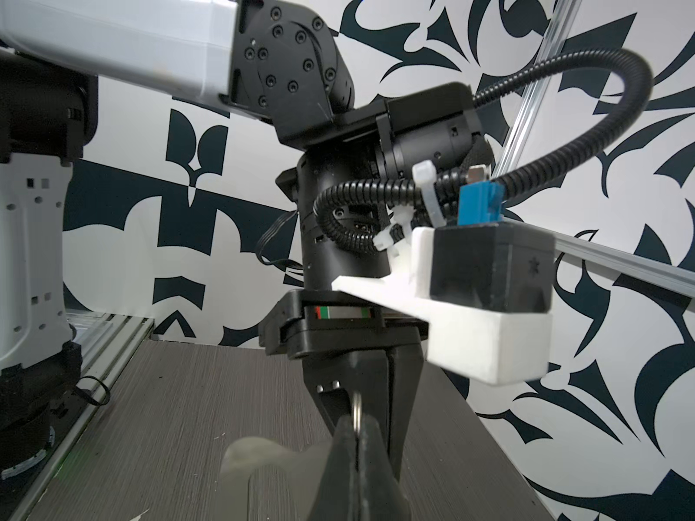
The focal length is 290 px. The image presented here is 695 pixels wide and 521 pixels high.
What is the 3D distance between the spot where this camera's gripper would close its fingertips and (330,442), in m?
0.459

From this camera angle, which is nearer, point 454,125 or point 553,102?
point 454,125

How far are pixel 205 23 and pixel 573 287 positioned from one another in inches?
25.79

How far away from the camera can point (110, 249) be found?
0.603 metres

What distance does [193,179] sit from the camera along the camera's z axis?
0.595 metres

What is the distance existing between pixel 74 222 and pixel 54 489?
17.13 inches

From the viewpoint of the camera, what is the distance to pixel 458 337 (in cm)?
9.2

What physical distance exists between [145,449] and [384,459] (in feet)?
1.576

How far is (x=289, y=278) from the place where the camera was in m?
0.709

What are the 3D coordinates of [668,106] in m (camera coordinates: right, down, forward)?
(0.507, -0.228, 0.447)

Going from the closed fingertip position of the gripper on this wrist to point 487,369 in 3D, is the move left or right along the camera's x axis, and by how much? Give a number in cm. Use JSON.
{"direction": "right", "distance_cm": 3.9}

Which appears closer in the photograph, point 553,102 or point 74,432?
point 74,432

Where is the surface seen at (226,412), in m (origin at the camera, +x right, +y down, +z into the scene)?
(-0.203, 0.239, 0.494)

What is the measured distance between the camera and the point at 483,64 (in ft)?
2.115

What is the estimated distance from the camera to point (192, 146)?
577 millimetres

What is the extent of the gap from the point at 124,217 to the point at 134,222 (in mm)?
19

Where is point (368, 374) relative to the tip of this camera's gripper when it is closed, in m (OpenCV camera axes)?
(0.008, -0.001, 0.044)

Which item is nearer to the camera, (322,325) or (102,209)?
(322,325)

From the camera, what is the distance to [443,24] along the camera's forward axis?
60.3 centimetres

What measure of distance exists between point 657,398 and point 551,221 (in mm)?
330

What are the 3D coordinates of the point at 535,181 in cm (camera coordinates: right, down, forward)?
(6.9, -2.7, 10.5)

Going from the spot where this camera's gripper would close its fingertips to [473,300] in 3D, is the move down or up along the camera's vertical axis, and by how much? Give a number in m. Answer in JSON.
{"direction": "up", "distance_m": 0.040}

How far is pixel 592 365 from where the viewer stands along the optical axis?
19.32 inches

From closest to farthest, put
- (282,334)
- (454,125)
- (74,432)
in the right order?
(282,334) → (454,125) → (74,432)

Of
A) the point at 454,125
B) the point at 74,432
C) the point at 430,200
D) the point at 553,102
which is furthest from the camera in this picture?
the point at 553,102

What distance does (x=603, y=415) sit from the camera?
18.17 inches

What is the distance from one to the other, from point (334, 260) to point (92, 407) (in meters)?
0.498
